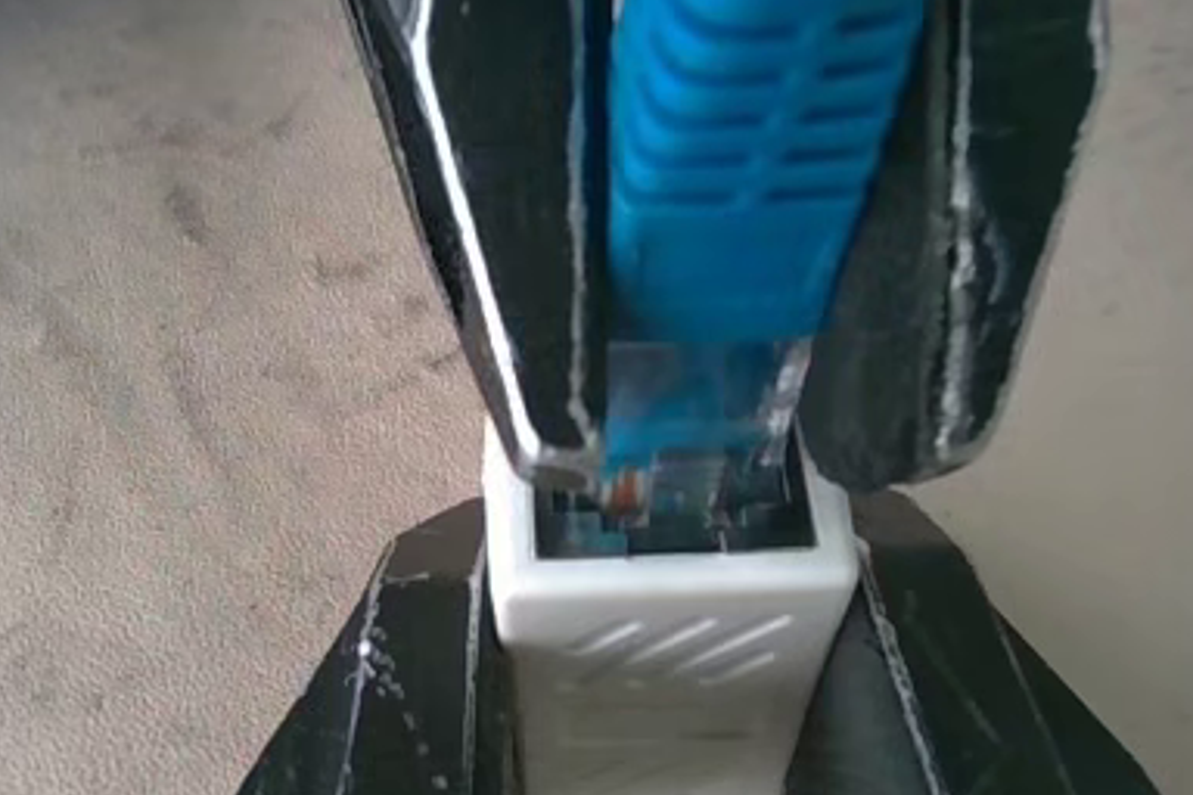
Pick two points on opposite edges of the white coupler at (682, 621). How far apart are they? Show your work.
Actual size ≈ 2.3 cm
Edges: (495, 621), (837, 621)
Apparent size = 837 − 495 = 342 px
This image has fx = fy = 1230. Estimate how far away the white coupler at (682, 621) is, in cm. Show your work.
Distance from the camera = focal length × actual size / apparent size = 1230 × 2.3 / 342 = 8.3 cm
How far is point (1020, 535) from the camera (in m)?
0.095
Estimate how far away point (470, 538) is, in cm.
9.8
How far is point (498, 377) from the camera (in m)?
0.063
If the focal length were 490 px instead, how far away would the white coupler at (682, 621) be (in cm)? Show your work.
Distance from the camera = focal length × actual size / apparent size = 490 × 2.3 / 342 = 3.3 cm
